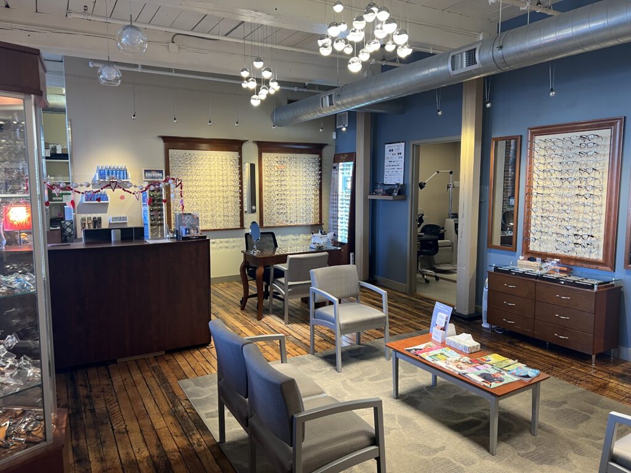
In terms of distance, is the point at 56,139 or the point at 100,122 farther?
the point at 56,139

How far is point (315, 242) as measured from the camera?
631 centimetres

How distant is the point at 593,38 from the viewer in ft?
10.9

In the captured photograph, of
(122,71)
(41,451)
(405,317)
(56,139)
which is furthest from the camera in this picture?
(56,139)

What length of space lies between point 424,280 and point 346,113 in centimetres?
332

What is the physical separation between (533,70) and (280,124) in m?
4.24

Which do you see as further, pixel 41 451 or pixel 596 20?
pixel 596 20

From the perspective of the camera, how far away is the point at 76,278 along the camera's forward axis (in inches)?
163

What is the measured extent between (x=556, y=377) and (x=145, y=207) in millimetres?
5240

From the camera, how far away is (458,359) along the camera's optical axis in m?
3.33

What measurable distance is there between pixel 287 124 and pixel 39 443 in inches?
252

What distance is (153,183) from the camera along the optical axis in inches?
206

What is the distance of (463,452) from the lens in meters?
2.90

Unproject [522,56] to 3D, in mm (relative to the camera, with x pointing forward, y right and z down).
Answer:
(3729, 1707, -1483)

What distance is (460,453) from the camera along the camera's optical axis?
2.88m

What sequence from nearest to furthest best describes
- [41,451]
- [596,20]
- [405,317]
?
[41,451]
[596,20]
[405,317]

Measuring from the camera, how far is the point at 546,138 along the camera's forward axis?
194 inches

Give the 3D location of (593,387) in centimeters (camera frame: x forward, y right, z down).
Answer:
(379, 234, 127)

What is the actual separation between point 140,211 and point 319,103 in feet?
11.0

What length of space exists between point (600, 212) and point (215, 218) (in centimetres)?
570

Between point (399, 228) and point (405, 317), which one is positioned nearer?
point (405, 317)

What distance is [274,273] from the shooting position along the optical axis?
19.8 ft

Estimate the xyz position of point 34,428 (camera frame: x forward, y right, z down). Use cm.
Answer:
(223, -139, 95)
